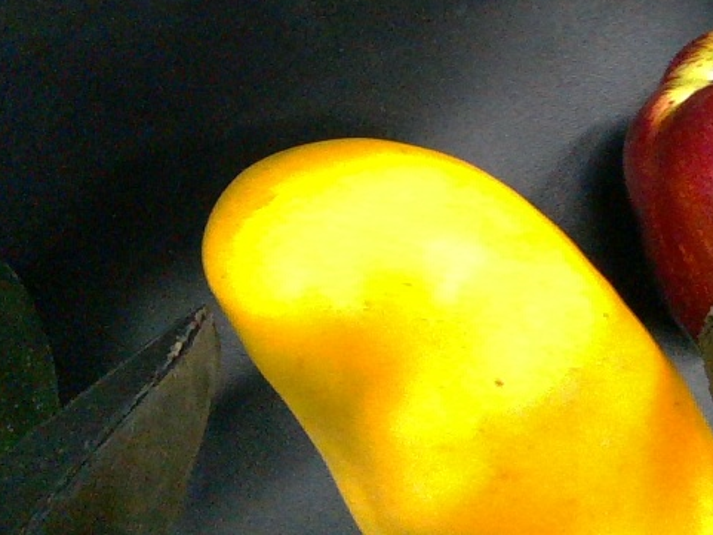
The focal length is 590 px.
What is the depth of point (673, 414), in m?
0.097
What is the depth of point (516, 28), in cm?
16.4
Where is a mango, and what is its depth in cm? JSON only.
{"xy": [443, 374], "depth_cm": 9.1}
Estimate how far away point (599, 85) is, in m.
0.163
